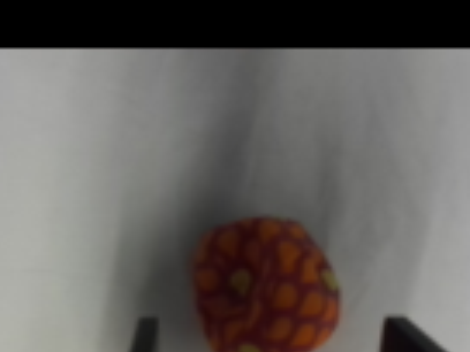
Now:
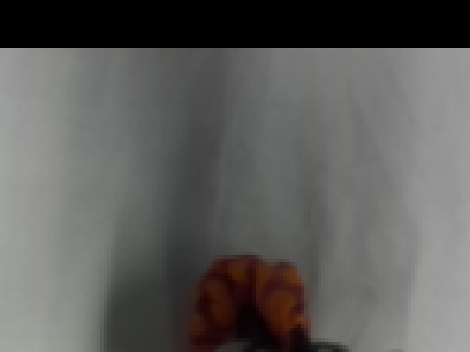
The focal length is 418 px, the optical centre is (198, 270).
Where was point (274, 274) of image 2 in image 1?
[290, 232]
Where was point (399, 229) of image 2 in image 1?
[400, 207]
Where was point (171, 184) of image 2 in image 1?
[208, 157]
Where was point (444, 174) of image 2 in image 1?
[443, 161]
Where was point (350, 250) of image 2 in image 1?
[357, 222]
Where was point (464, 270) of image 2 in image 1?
[455, 246]
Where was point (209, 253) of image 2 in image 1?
[236, 217]
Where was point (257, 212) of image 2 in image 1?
[279, 185]
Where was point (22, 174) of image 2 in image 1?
[88, 142]
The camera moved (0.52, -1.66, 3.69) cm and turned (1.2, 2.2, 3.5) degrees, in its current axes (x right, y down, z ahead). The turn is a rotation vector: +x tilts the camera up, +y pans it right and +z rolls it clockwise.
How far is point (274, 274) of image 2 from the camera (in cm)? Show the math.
Match in image 1: (290, 232)
Lens distortion: small
Without the rotation = (290, 232) rotated by (-1.2, -2.2, -3.5) degrees = (271, 236)
Parallax in y = 236 - 274 = -38 px
Pixels from centre = 236 - 270 = -34 px
Depth = (focal length * move down - pixels from centre * move ahead) / parallax = (418 * (-1.66) - (-34) * 3.69) / (-38) = (-693.88 - (-125.46)) / (-38) = -568.42 / (-38) = 15.0 cm
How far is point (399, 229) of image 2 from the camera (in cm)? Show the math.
Match in image 1: (400, 207)
Lens distortion: small
Without the rotation = (400, 207) rotated by (-1.2, -2.2, -3.5) degrees = (376, 205)
Parallax in y = 205 - 229 = -24 px
Pixels from centre = 205 - 270 = -65 px
Depth = (focal length * move down - pixels from centre * move ahead) / parallax = (418 * (-1.66) - (-65) * 3.69) / (-24) = (-693.88 - (-239.85)) / (-24) = -454.03 / (-24) = 18.9 cm
